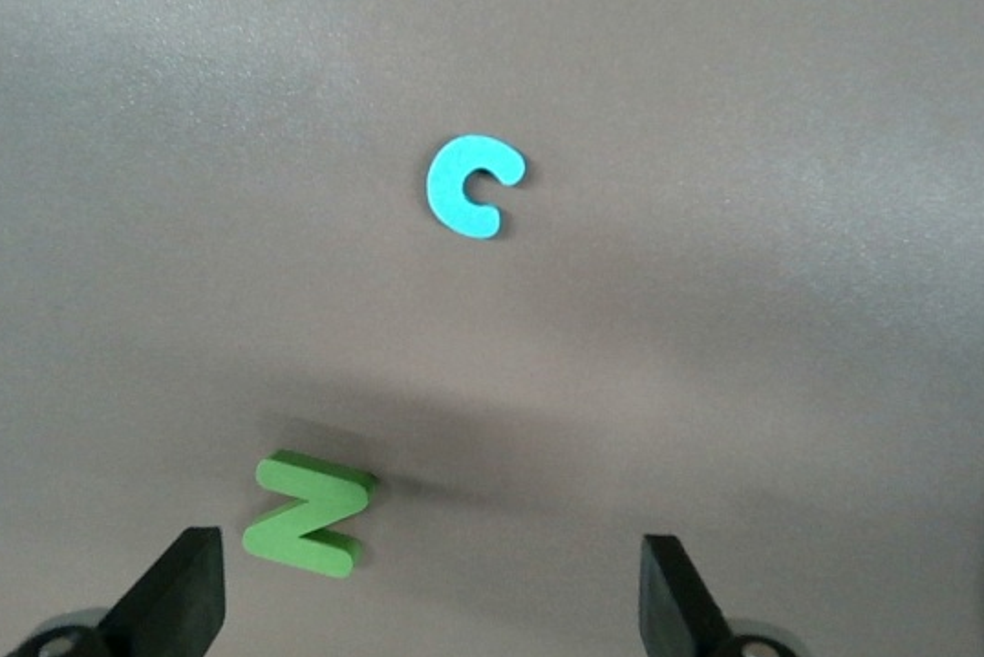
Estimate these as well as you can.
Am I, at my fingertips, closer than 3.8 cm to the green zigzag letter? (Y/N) N.
